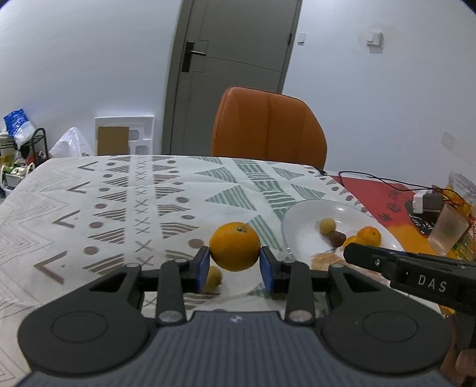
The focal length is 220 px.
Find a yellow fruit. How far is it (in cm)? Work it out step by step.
Location: (235, 245)
Opposite edges: (230, 223), (239, 270)
Span in the image = √((239 - 230)² + (270 - 223)²) = 48 px
Actual span ≈ 3.2 cm
Depth = focal length × actual span / span in the image = 220 × 3.2 / 48 = 14.7 cm
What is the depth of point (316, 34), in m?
1.141
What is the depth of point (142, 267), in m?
0.212
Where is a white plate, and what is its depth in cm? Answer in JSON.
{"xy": [305, 242], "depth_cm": 29.0}
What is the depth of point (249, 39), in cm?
132.2
